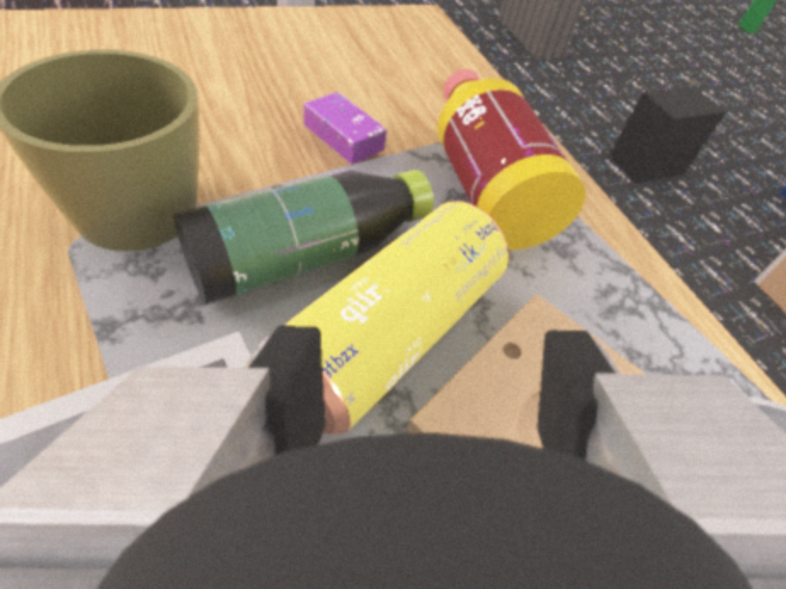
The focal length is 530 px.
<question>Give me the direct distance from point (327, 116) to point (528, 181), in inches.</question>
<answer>6.2 inches.</answer>
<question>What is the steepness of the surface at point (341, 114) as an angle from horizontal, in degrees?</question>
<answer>0°.</answer>
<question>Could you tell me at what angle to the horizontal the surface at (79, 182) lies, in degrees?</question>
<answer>83°.</answer>
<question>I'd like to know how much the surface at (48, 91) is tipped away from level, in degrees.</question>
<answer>84°.</answer>
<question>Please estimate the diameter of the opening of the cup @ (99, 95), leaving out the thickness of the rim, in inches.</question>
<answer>3.1 inches.</answer>
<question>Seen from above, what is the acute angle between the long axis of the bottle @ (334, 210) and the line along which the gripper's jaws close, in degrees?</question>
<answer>33°.</answer>
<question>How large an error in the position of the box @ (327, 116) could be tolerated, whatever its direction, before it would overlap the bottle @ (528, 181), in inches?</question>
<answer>1.4 inches.</answer>
